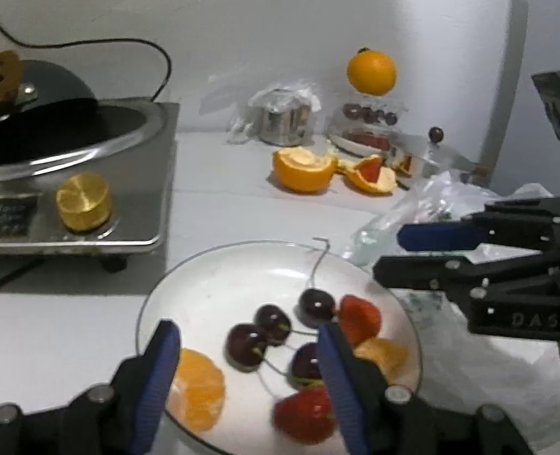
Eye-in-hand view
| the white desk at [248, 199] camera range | 41.7 centimetres |
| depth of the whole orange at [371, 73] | 55.4 centimetres |
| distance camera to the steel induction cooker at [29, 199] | 21.1 centimetres |
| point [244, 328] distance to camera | 19.6 centimetres |
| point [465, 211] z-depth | 33.3 centimetres |
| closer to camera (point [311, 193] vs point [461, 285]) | Point [461, 285] |
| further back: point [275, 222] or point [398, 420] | Point [275, 222] |
